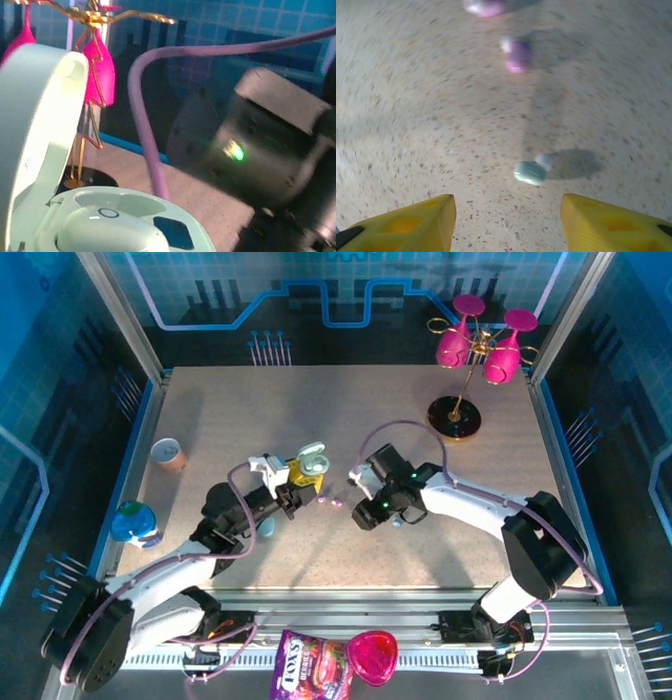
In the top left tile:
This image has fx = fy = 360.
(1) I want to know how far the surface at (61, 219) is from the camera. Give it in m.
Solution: Looks like 0.072 metres.
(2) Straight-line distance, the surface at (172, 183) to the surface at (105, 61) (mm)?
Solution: It comes to 268 millimetres.
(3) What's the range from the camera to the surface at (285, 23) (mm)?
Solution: About 701 millimetres from the camera.
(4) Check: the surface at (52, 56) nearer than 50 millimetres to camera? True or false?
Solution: false
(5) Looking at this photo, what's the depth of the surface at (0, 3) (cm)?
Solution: It's 63.3 centimetres away.
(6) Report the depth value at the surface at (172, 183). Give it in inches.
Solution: Roughly 27.8 inches.
